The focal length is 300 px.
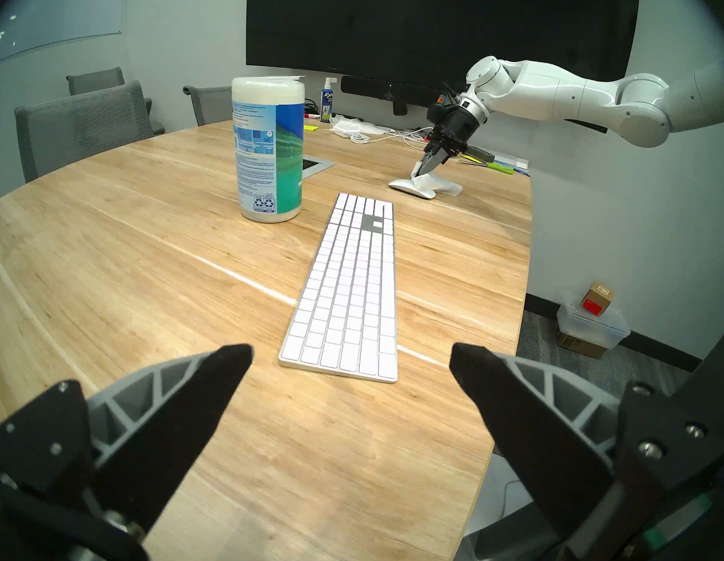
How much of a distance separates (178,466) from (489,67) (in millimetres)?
733

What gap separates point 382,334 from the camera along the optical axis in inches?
12.61

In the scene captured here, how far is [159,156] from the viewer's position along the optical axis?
2.302 ft

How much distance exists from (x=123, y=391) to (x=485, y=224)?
0.638m

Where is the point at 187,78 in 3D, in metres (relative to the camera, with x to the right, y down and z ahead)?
(-1.103, -1.273, 1.624)

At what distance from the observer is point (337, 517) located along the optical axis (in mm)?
189

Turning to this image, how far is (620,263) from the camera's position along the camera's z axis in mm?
1281

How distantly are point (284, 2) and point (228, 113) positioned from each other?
0.577 metres

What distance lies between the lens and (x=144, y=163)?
25.71 inches

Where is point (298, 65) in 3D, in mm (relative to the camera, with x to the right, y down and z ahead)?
(-290, -993, 1258)

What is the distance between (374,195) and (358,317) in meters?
0.384

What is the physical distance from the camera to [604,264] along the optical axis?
1.315m

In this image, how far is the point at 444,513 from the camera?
0.198 metres

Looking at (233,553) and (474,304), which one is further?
(474,304)

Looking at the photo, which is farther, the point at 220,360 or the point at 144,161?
the point at 144,161

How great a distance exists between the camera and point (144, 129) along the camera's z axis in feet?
2.956

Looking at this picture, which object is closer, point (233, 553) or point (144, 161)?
point (233, 553)
